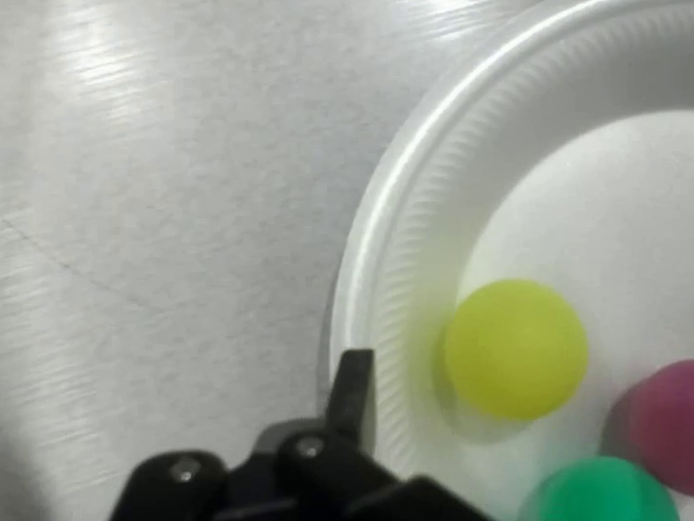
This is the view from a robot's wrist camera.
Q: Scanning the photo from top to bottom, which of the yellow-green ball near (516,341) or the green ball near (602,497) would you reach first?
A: The yellow-green ball
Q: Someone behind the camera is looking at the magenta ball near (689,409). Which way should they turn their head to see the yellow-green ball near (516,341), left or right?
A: Left
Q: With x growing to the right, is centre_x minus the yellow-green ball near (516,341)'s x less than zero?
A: Yes
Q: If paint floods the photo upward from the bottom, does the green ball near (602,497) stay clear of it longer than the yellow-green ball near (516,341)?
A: No
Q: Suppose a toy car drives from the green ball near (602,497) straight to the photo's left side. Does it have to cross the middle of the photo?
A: Yes
